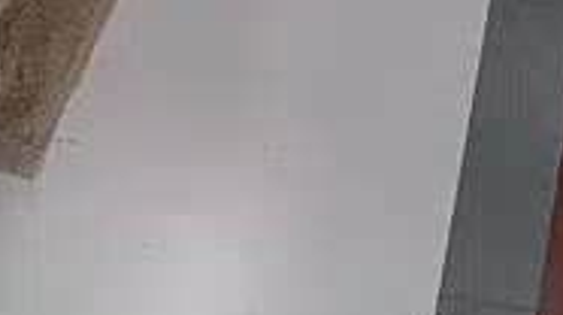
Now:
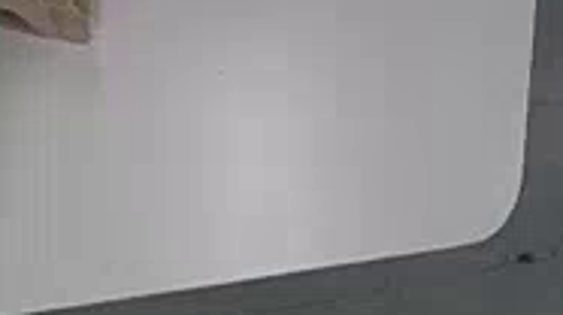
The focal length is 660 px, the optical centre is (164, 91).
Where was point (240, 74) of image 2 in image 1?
[167, 249]
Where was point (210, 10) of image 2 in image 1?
[150, 187]
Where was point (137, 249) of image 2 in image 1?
out of view
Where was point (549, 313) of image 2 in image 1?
out of view
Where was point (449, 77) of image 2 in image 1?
[364, 282]
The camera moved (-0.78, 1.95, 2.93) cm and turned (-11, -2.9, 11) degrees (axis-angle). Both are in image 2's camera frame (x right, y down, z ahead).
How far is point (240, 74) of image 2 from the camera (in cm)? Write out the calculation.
In image 1: (167, 249)
Lens distortion: small
Without the rotation = (167, 249) rotated by (11, 2.9, -11) degrees = (217, 114)
Parallax in y = 114 - 74 = 40 px
Pixels from centre = 114 - 91 = 23 px
Depth = (focal length · move down - pixels from centre · move ahead) / parallax = (660 · 1.95 - 23 · 2.93) / 40 = (1287 - 67.39) / 40 = 1219.61 / 40 = 30.5 cm
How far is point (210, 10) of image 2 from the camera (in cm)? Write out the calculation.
In image 1: (150, 187)
Lens distortion: small
Without the rotation = (150, 187) rotated by (11, 2.9, -11) degrees = (190, 58)
Parallax in y = 58 - 10 = 48 px
Pixels from centre = 58 - 91 = -33 px
Depth = (focal length · move down - pixels from centre · move ahead) / parallax = (660 · 1.95 - (-33) · 2.93) / 48 = (1287 - (-96.69)) / 48 = 1383.69 / 48 = 28.8 cm
